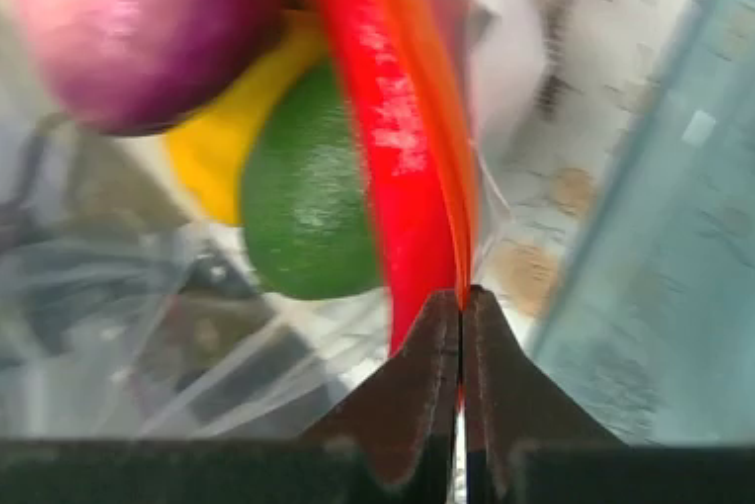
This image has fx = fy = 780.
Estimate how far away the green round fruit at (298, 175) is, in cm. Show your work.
True span ≈ 5.9 cm
Opposite edges: (285, 96), (319, 299)
Span in the image = √((319 - 285)² + (299 - 96)²) = 206 px
Depth = focal length × true span / span in the image = 780 × 5.9 / 206 = 22.3 cm
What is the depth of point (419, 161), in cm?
16.5
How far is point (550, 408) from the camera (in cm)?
8.9
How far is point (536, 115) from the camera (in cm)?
27.3
